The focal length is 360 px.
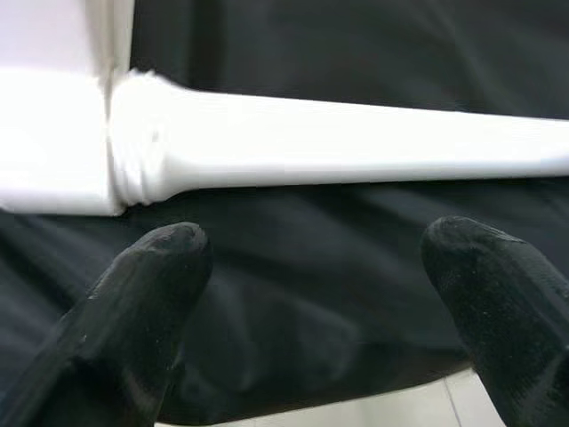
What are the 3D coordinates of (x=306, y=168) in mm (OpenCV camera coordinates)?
(7, -18, 142)

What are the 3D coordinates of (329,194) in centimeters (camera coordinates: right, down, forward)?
(1.7, -0.8, 15.3)

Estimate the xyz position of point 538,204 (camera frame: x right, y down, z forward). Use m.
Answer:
(0.126, -0.005, 0.182)

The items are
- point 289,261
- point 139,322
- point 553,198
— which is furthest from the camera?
point 553,198

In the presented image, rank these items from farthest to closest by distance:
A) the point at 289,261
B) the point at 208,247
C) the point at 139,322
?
the point at 289,261 → the point at 208,247 → the point at 139,322

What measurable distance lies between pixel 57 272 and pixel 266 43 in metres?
0.148

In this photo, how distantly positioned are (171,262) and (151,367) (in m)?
0.021

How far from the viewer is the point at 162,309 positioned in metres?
0.072

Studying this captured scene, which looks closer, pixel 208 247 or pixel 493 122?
pixel 208 247

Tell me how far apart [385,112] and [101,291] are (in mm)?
126

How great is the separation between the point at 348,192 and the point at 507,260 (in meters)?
0.087

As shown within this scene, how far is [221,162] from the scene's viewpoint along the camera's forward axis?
126mm

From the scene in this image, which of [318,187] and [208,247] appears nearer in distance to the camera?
[208,247]

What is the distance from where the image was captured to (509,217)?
0.171 metres

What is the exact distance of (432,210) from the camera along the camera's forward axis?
0.160 meters

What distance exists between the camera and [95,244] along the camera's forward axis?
113 mm

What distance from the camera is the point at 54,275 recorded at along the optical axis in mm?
110

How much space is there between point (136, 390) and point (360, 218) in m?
0.107

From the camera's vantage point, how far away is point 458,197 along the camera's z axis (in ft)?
0.554

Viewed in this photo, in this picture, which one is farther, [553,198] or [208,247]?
[553,198]

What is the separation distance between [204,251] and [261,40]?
142 mm

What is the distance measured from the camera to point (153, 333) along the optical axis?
6.8 cm

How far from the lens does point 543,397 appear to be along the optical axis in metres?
0.060
